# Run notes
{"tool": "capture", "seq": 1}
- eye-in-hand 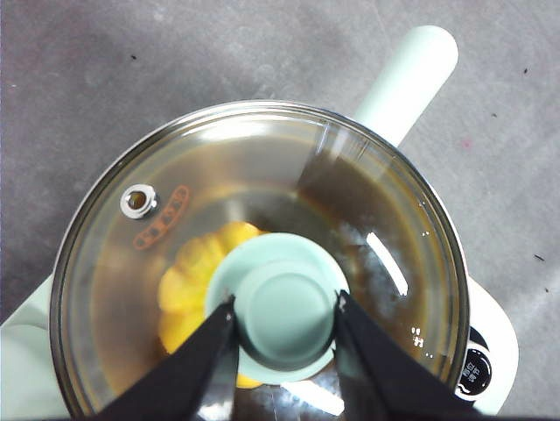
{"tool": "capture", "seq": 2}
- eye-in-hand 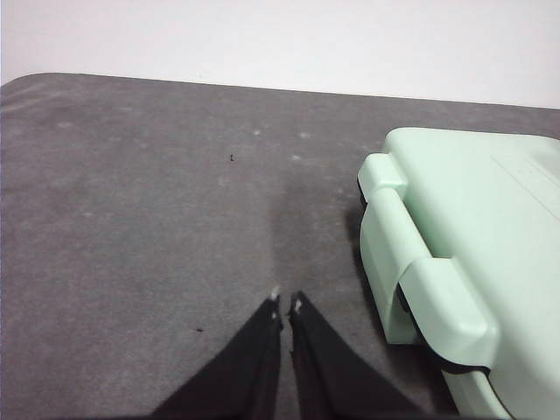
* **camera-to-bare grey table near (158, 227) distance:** 33.3 cm
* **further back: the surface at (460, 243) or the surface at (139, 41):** the surface at (139, 41)
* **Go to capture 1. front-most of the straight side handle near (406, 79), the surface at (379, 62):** the straight side handle near (406, 79)
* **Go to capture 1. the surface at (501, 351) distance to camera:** 25.1 cm
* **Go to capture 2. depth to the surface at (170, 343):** 24.1 cm
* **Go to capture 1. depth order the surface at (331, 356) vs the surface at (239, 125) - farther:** the surface at (239, 125)
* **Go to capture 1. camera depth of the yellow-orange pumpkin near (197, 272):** 15.9 cm
